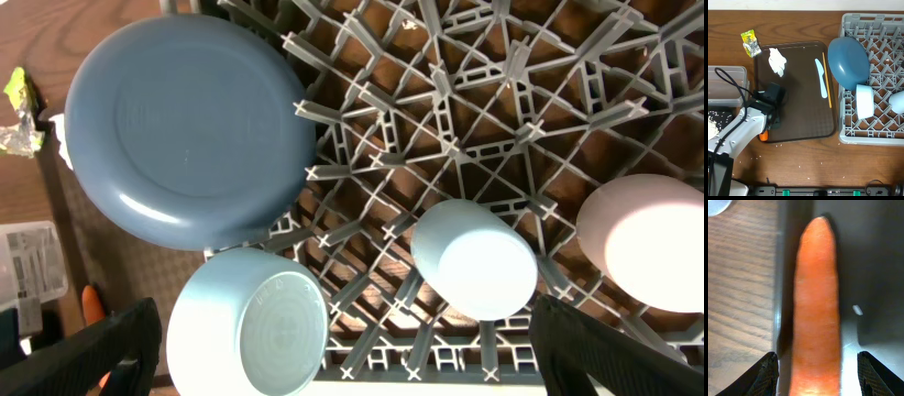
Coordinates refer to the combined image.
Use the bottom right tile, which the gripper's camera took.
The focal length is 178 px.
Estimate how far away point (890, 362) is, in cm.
10.6
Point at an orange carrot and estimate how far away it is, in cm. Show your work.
Location: (816, 298)
Edges: (793, 306), (839, 307)
Size in the image = √((839 - 793)² + (307 - 306)²) = 46 px
Actual size ≈ 2.4 cm
Depth = focal length × actual size / size in the image = 178 × 2.4 / 46 = 9.3 cm
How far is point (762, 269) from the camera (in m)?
0.107
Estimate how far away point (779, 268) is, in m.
0.105
